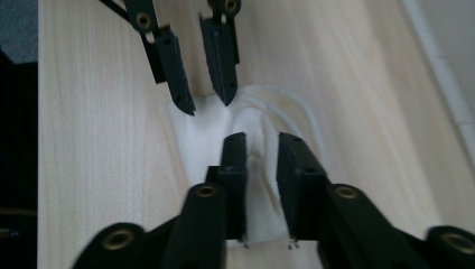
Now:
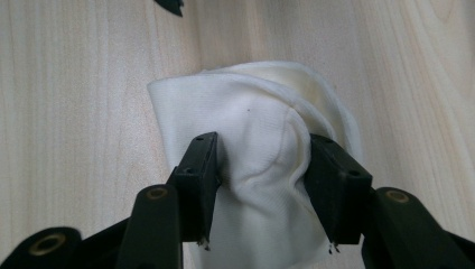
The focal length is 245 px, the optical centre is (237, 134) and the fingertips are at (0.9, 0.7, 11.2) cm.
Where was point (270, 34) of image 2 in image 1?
[251, 71]
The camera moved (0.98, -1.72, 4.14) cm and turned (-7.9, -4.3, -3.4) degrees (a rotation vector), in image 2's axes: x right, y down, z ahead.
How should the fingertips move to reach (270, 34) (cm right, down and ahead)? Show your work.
In image 1: (251, 71)
Lens distortion: small
With the camera's turn undone = (251, 71) rotated by (7.9, 4.3, 3.4) degrees = (276, 34)
Parallax in x = 276 − 270 = 6 px, too small to triangulate
Estimated depth ≈ 12.6 cm
Right of the camera = (x − centre x) × depth ÷ focal length = (270 − 237) × 12.6 ÷ 245 = 1.7 cm
Down from the camera = (y − centre y) × depth ÷ focal length = (34 − 134) × 12.6 ÷ 245 = -5.1 cm
Offset = (right, down, depth) − fingertips = (1.7, -5.1, 12.6) − (0.9, 0.7, 11.2) = (0.8, -5.8, 1.4) cm
Is that point where the fingertips would close? no
